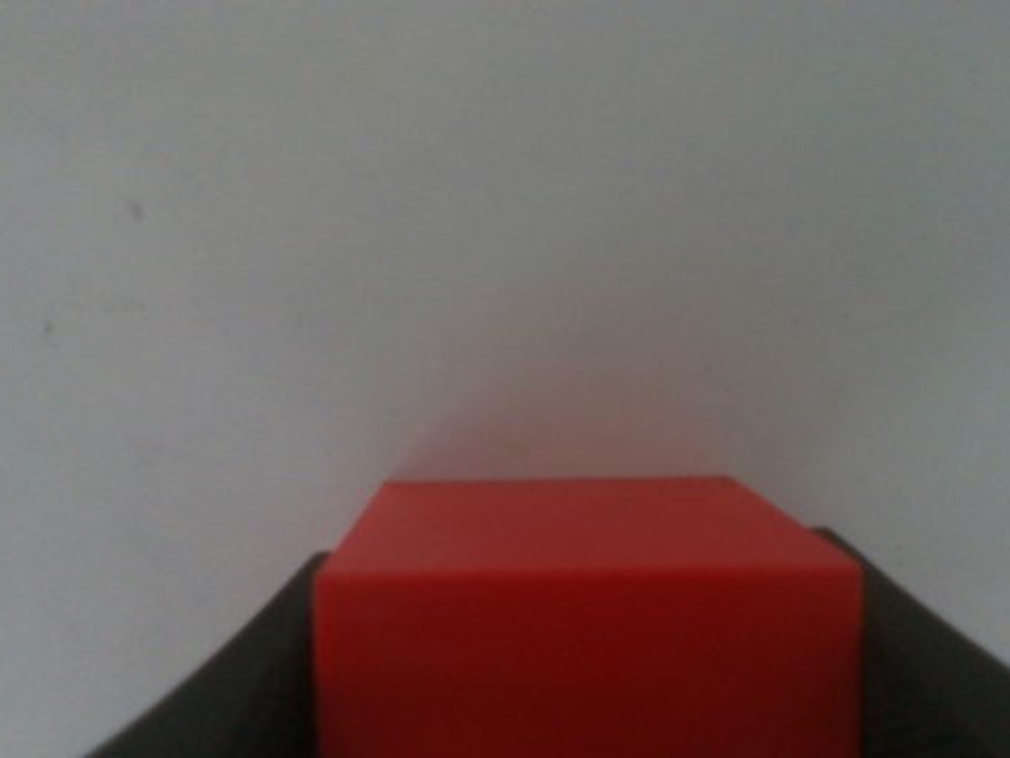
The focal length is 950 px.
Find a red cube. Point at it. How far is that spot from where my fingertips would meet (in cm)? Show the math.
Where the fingertips would meet: pixel (582, 628), depth ≈ 11.9 cm
Red cube: pixel (609, 617), depth ≈ 9.9 cm
Ahead = object depth - fingertip depth = 9.9 - 11.9 = -2.0 cm
Right of the fingertips ≈ 0.2 cm
Down from the fingertips ≈ -0.6 cm
Total distance = √(ahead² + right² + down²) = √((-2.0)² + 0.2² + (-0.6)²) = 2.1 cm
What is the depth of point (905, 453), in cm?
15.5
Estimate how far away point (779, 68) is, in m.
0.146
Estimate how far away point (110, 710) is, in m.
0.141
